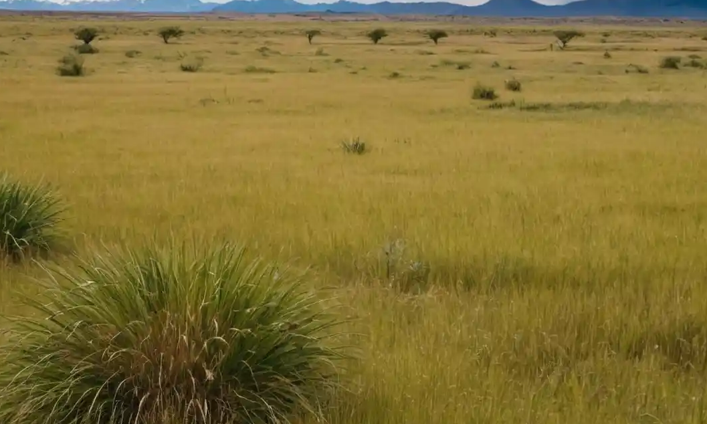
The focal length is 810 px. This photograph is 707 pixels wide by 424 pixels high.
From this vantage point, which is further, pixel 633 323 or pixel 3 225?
pixel 3 225

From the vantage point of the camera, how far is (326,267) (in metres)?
7.37

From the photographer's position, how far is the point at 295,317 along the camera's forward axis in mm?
4523

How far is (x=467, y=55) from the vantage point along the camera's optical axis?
58225 mm

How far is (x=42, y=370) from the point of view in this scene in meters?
4.04

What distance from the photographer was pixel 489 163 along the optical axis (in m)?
14.1

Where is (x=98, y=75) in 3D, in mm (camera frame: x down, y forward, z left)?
(-6103, 36533, 11423)

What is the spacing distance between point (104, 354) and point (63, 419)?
0.37m

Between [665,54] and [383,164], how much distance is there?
54.1 m

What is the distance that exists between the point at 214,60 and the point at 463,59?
16.2m

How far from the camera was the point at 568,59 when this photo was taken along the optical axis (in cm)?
5406

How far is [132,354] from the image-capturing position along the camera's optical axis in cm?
409

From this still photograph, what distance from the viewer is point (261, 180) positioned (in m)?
12.2

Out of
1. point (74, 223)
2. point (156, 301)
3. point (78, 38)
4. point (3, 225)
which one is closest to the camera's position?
point (156, 301)

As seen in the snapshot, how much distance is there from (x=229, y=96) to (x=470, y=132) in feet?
38.0

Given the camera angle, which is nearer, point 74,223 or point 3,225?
point 3,225

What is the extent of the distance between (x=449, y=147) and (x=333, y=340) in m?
11.8

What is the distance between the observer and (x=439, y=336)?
5.45 meters

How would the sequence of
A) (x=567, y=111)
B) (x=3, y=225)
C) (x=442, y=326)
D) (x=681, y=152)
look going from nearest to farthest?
(x=442, y=326) → (x=3, y=225) → (x=681, y=152) → (x=567, y=111)

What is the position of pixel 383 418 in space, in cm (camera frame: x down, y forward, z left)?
(103, 406, -15)

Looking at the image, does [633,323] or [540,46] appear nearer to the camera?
[633,323]

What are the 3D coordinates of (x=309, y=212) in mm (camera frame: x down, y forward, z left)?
(4, 9745, 530)

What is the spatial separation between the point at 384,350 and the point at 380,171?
28.3ft
